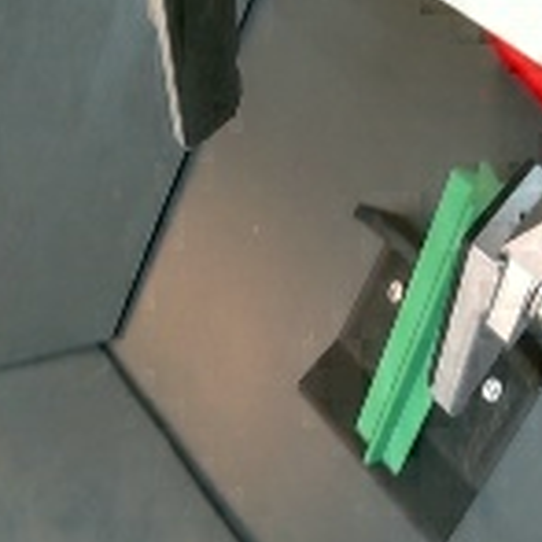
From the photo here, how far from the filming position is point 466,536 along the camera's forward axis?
14.08 inches

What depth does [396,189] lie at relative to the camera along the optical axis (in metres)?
0.385

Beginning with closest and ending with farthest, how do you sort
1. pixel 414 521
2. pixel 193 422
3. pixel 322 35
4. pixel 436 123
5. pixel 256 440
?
pixel 414 521, pixel 436 123, pixel 322 35, pixel 256 440, pixel 193 422

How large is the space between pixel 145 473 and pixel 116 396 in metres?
0.063

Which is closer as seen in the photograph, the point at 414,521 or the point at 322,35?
the point at 414,521

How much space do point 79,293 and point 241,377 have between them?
0.513 ft

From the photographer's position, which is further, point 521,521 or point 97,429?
point 97,429

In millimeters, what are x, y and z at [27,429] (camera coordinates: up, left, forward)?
(-101, 206, 487)

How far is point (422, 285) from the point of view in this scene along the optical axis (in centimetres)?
29.4

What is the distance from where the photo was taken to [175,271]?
0.483 meters

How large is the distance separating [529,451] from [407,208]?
0.455 ft

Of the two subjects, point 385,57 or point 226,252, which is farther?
point 226,252

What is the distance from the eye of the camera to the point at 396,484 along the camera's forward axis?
0.348m

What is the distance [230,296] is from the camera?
0.454m

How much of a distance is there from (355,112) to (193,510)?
10.23 inches

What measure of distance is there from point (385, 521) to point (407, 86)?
221 millimetres

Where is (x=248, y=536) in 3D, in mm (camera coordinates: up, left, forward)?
(-158, 17, 445)

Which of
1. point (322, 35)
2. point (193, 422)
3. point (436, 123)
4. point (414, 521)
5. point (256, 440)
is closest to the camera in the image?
point (414, 521)

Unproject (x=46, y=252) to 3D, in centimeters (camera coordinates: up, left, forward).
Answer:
(1.0, 18.5, 48.2)

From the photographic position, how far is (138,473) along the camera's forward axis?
1.531 ft

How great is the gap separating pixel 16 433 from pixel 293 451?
239 millimetres

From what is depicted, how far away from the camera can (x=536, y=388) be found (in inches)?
10.72

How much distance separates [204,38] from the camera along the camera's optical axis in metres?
0.154
